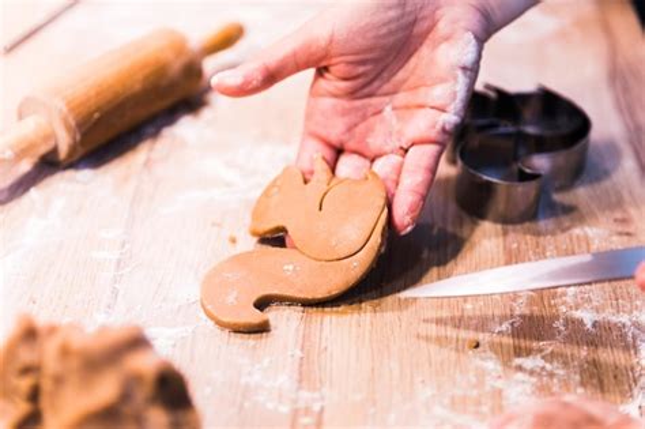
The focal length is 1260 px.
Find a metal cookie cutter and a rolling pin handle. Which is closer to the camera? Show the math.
Metal cookie cutter: pixel (517, 151), depth ~ 80.2 cm
Rolling pin handle: pixel (221, 40), depth ~ 89.1 cm
Comparison: 80.2 < 89.1
Closer to the camera: metal cookie cutter
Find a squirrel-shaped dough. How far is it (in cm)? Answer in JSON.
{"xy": [312, 229], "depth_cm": 70.2}
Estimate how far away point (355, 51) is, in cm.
74.7
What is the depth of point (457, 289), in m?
0.698
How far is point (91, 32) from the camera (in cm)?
97.1
